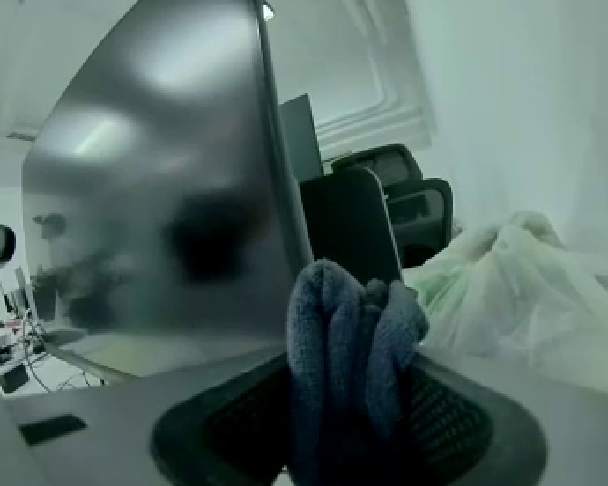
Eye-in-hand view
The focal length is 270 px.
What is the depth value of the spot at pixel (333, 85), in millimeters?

It's 2944 millimeters away.

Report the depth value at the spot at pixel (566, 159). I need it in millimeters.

236 millimeters from the camera.

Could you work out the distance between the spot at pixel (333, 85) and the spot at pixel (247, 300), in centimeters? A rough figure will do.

I'd say 345 centimeters.

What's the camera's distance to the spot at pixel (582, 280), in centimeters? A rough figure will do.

Maybe 15 centimeters.

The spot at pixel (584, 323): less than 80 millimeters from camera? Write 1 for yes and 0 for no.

0

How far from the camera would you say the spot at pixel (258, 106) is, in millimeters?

I'd say 126 millimeters.

